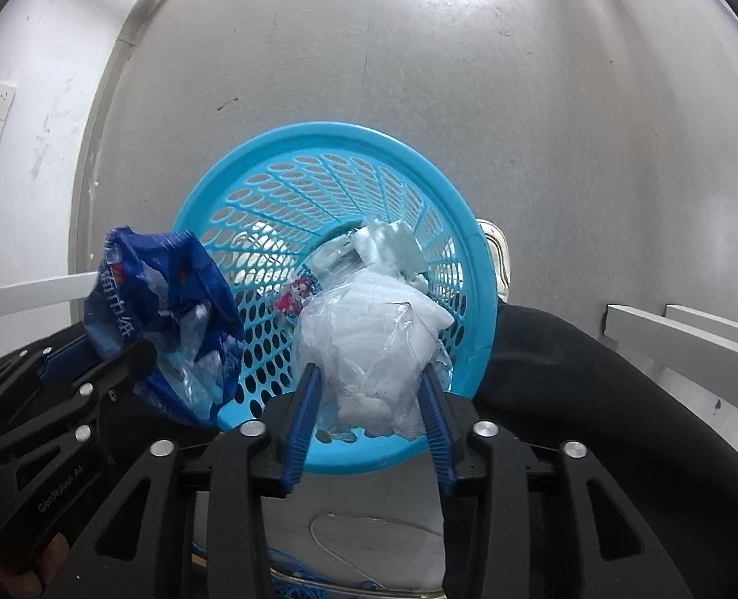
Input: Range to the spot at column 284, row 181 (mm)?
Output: 257
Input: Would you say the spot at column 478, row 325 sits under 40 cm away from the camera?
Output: yes
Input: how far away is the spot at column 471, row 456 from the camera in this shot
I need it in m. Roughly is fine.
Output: 0.07
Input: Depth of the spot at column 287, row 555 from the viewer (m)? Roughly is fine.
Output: 0.56
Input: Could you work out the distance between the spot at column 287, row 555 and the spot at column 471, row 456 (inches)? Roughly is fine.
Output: 32
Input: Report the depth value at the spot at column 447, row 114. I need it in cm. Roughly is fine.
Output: 40
